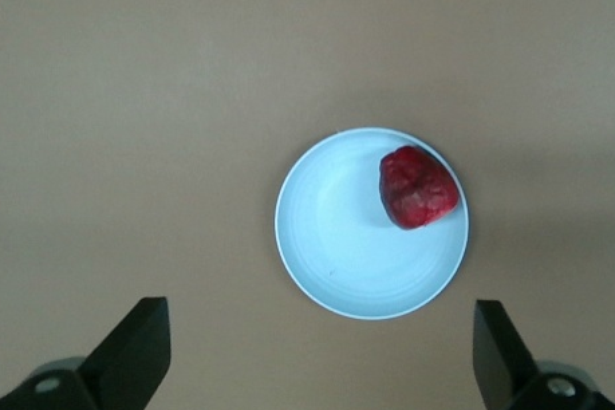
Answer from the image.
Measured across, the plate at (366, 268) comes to 20.3 cm.
